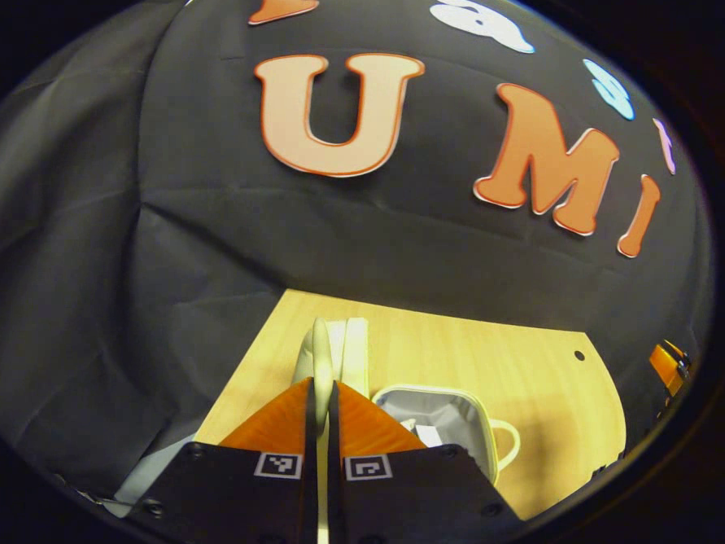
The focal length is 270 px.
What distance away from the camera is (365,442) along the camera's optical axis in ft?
0.264

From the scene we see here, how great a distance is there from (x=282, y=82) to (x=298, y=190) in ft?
0.896

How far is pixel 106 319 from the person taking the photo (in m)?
0.390

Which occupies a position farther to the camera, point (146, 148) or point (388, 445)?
point (146, 148)

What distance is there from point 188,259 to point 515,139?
84.9 centimetres

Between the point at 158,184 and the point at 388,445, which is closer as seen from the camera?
the point at 388,445

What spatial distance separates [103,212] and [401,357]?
807 mm

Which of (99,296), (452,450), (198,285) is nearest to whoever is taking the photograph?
(452,450)

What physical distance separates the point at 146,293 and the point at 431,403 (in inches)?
29.70

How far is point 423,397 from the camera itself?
1.418ft

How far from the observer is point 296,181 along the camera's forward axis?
50.4 centimetres

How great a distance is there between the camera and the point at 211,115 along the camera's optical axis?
1.294ft

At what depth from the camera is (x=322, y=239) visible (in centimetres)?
60.3

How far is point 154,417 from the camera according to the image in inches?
20.76

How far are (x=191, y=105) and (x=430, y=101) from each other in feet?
1.642

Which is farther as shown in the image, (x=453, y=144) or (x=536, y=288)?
(x=536, y=288)

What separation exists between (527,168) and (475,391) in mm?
568

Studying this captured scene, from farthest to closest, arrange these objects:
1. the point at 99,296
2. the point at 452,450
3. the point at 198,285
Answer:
the point at 198,285 → the point at 99,296 → the point at 452,450

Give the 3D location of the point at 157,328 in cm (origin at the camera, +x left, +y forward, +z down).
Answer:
(58.8, 56.7, 19.0)

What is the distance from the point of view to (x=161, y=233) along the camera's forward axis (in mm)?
520

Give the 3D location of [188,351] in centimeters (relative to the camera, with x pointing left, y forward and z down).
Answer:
(54.8, 66.1, 29.3)

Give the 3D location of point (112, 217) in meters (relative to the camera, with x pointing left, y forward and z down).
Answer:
(0.565, 0.379, -0.150)

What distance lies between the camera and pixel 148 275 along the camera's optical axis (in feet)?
1.686
